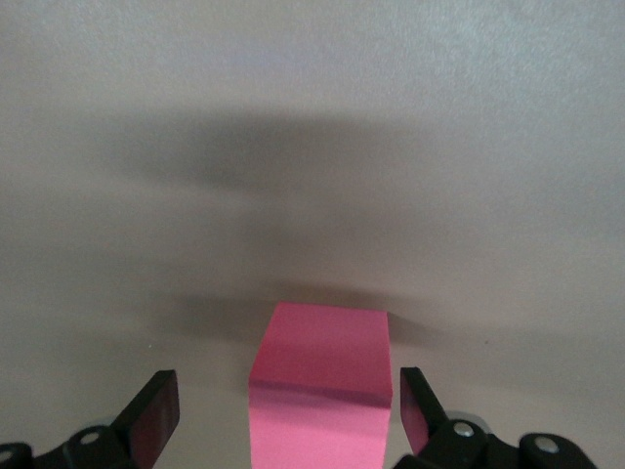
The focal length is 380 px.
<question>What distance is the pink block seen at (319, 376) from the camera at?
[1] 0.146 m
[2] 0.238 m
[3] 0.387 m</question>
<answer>[1] 0.146 m</answer>
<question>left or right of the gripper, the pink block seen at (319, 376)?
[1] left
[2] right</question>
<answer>[2] right</answer>
